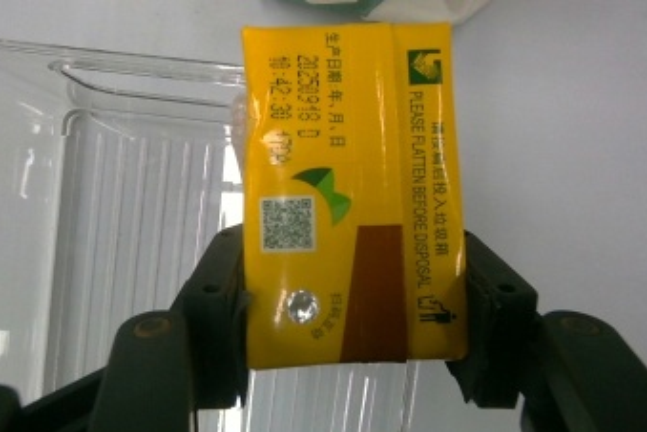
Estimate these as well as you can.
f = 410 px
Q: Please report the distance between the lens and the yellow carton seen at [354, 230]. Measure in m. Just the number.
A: 0.081
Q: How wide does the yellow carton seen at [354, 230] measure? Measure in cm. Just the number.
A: 4.3
